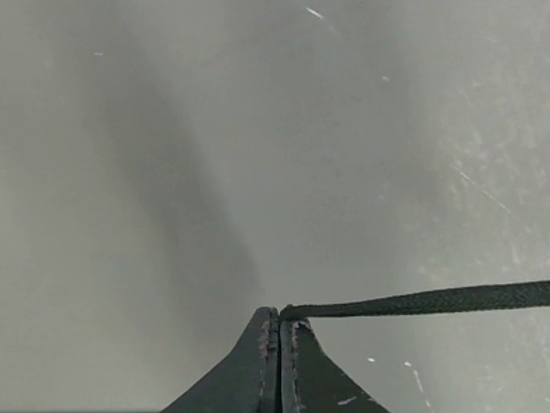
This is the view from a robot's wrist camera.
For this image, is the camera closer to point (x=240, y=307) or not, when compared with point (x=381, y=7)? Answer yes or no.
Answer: no
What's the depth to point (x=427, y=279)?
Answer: 175 mm
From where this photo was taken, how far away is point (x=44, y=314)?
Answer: 205 mm
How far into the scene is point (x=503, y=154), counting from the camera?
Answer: 163 mm
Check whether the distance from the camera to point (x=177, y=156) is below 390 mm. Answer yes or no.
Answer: yes
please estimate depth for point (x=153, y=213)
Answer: 188 mm
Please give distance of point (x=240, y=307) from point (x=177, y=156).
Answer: 56 mm
